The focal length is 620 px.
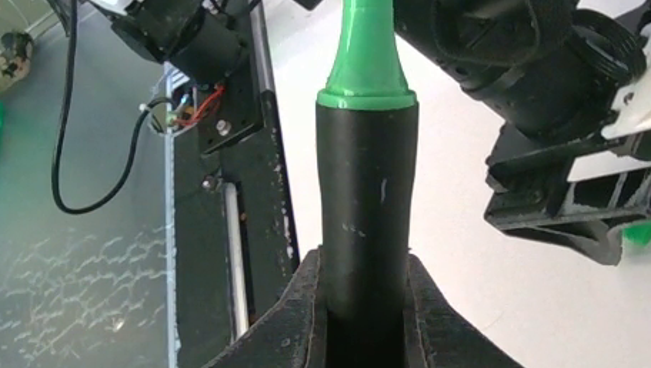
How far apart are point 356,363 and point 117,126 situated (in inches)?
25.69

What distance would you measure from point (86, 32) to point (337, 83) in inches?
33.23

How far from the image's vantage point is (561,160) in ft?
0.89

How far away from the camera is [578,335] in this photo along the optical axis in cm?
34.2

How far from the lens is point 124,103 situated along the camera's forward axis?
2.349 ft

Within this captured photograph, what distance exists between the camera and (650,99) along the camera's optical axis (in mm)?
225

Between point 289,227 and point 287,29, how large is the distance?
0.22 metres

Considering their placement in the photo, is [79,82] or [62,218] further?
[79,82]

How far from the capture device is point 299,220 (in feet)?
1.64

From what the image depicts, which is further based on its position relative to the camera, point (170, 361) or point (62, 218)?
point (62, 218)

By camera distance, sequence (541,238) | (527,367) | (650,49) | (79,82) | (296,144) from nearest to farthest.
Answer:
(650,49) → (541,238) → (527,367) → (296,144) → (79,82)

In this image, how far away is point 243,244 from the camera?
522 mm

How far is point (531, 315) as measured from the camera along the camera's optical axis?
1.187 feet

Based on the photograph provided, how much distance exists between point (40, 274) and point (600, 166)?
587 millimetres

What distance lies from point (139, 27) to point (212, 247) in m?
0.19

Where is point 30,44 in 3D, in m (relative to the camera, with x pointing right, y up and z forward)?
(-0.419, 0.198, 0.912)

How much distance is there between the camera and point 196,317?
50.9 centimetres

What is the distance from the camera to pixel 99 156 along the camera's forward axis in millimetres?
698

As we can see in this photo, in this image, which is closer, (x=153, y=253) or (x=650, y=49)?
(x=650, y=49)

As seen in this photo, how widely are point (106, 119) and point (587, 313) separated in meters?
0.57

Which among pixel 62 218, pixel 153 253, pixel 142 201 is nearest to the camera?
pixel 153 253

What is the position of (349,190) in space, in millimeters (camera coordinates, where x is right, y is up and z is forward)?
(4, -1, 94)

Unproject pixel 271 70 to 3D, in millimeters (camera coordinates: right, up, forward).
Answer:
(-51, 110, 606)
